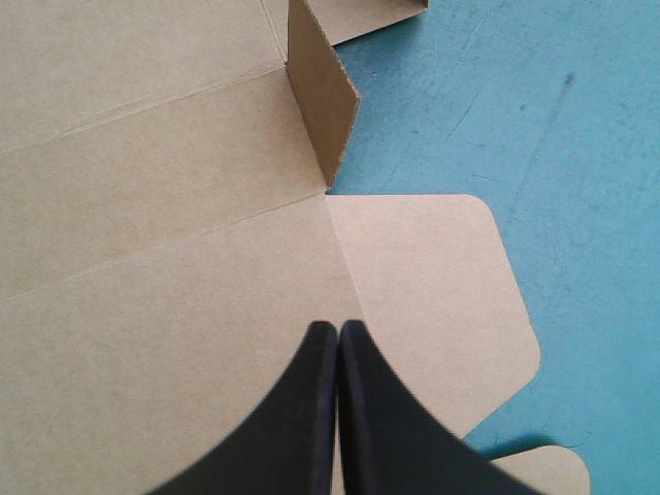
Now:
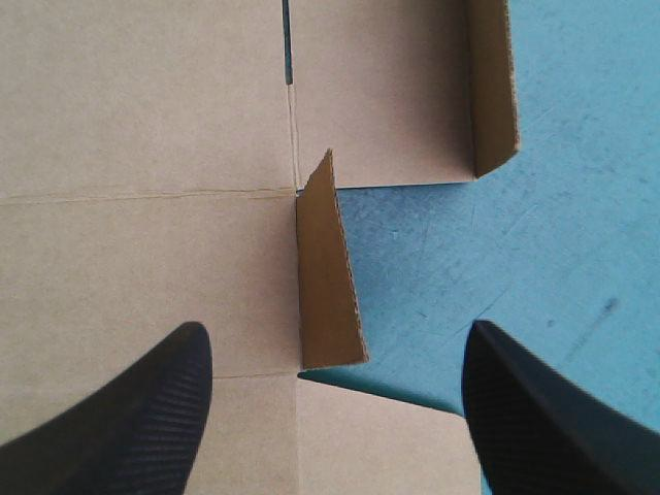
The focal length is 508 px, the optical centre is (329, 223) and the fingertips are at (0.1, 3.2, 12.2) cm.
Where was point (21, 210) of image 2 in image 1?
[74, 139]
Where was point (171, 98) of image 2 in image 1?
[167, 22]
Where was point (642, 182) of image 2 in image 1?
out of view
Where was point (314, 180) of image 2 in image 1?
[290, 23]
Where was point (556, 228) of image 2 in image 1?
[505, 32]
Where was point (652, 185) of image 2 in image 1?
out of view
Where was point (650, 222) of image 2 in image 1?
[580, 4]
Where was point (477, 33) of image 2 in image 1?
out of view
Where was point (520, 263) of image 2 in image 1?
[483, 68]
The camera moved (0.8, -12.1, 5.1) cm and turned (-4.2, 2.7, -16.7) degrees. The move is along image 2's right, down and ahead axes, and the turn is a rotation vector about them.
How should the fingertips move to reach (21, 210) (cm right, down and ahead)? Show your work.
In image 1: (74, 139)
Lens distortion: small
With the camera's turn undone = (74, 139) rotated by (4.2, -2.7, 16.7) degrees = (80, 21)
Shift in y = 21 - 210 = -189 px
Pixels from centre = 21 - 223 = -202 px
Depth = (focal length · move down - pixels from centre · move ahead) / shift = (508 · (-12.1) - (-202) · 5.1) / (-189) = (-6146.8 - (-1030.2)) / (-189) = -5116.6 / (-189) = 27.1 cm
Right of the camera ≈ -16.2 cm
Down from the camera ≈ -0.7 cm
From the fingertips = (right, down, depth) - fingertips = (-16.2, -0.7, 27.1) - (0.1, 3.2, 12.2) = (-16.3, -3.9, 14.9) cm
Between the fingers? no
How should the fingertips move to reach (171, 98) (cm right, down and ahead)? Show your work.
In image 1: (167, 22)
Lens distortion: small
With the camera's turn undone = (167, 22) rotated by (4.2, -2.7, 16.7) degrees = (208, -69)
Shift in y = -69 - 98 = -167 px
Pixels from centre = -69 - 223 = -292 px
Depth = (focal length · move down - pixels from centre · move ahead) / shift = (508 · (-12.1) - (-292) · 5.1) / (-167) = (-6146.8 - (-1489.2)) / (-167) = -4657.6 / (-167) = 27.9 cm
Right of the camera = (x - centre x) · depth / focal length = (171 - 329) · 27.9 / 508 = -8.7 cm
Down from the camera = (y - centre y) · depth / focal length = (98 - 223) · 27.9 / 508 = -6.9 cm
From the fingertips = (right, down, depth) - fingertips = (-8.7, -6.9, 27.9) - (0.1, 3.2, 12.2) = (-8.8, -10.1, 15.7) cm
Between the fingers? no
